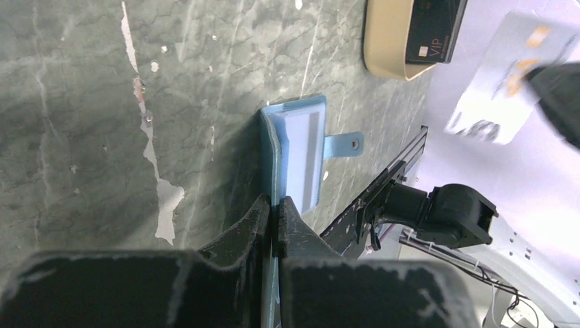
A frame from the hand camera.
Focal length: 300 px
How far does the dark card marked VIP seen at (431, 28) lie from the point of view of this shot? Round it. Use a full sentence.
The range from the camera to the dark card marked VIP seen at (431, 28) is 34 cm.
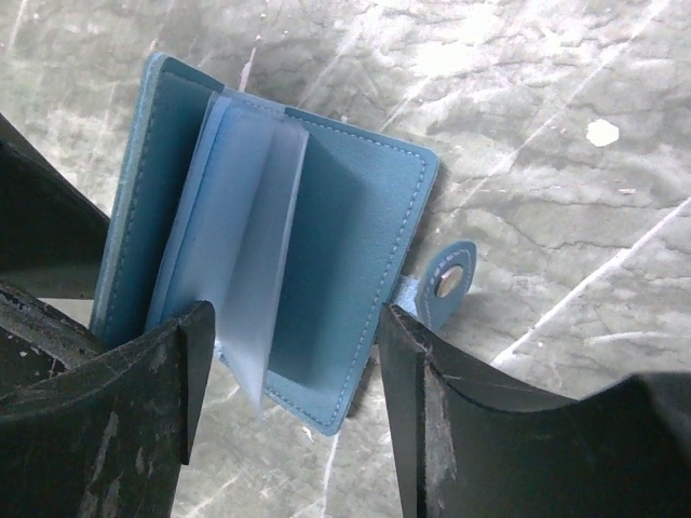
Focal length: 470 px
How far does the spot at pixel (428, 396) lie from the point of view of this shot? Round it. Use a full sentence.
The range from the camera to the spot at pixel (428, 396) is 9 cm.
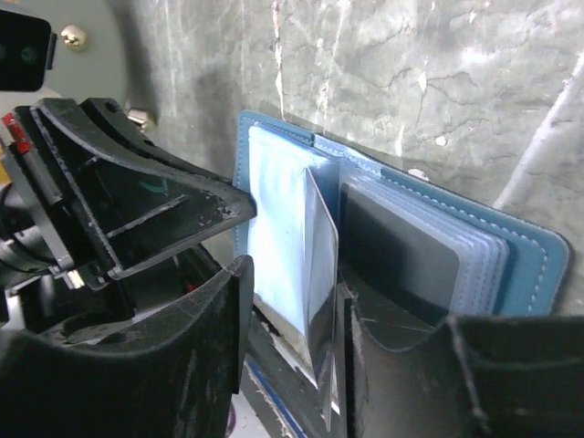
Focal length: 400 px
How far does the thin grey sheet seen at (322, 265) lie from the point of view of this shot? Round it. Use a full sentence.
The range from the camera to the thin grey sheet seen at (322, 265) is 14 cm.
